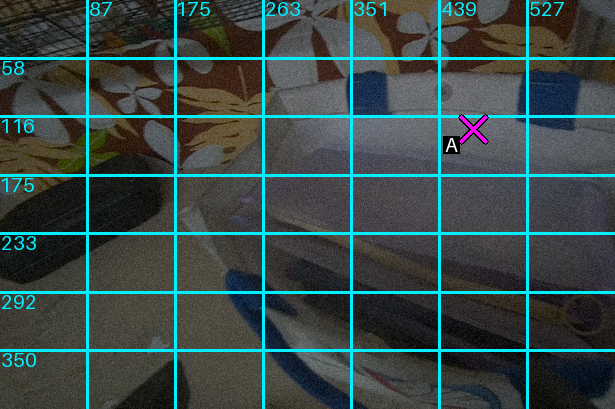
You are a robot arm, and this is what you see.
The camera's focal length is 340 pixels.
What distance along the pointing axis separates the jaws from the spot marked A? approx. 21.6 cm
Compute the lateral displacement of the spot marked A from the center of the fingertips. right: 10.0 cm
